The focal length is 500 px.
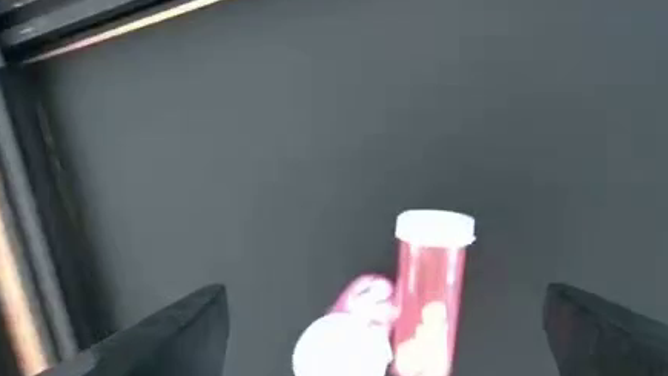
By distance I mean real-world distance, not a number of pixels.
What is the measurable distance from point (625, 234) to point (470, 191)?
0.186ft

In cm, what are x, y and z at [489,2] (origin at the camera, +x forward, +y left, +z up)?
(17.7, -5.4, 6.5)

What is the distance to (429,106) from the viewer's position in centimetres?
18.6

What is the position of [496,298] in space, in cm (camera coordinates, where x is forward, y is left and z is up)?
(18.8, -6.3, -4.3)

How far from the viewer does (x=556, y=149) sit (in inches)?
6.99

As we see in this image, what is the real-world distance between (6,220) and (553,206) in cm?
22.4

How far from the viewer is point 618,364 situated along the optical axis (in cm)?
7.8

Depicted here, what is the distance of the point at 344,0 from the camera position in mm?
188

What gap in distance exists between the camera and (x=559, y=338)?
0.096m

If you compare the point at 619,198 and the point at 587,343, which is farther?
the point at 619,198

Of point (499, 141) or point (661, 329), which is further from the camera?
point (499, 141)

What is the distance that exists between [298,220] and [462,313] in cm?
7.5

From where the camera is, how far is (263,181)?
0.670ft

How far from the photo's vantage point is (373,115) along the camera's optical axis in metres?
0.191

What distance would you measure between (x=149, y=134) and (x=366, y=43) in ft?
0.323

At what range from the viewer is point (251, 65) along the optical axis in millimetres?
199

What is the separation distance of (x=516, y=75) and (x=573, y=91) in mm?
20

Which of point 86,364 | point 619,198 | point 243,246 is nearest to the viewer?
point 86,364

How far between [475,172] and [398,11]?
65 millimetres

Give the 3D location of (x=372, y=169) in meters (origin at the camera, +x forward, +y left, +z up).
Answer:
(0.193, -0.015, 0.007)

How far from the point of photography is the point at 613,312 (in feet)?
0.270

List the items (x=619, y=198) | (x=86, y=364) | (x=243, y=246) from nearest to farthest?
(x=86, y=364)
(x=619, y=198)
(x=243, y=246)

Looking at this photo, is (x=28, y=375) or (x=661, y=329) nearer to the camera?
(x=661, y=329)
